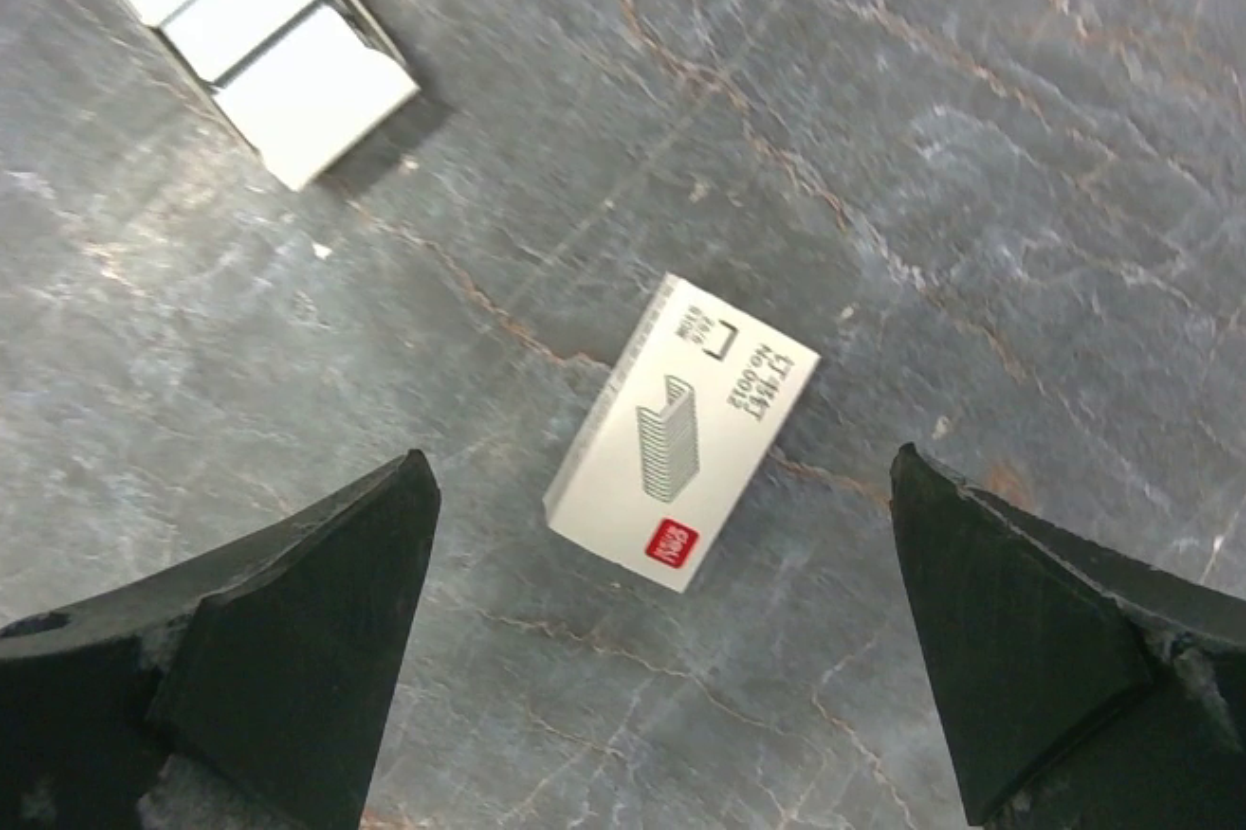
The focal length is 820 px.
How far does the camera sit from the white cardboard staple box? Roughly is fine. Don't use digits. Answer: Six inches
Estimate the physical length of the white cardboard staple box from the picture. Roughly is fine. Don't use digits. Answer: Two inches
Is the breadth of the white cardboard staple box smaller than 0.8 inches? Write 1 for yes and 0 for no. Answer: 0
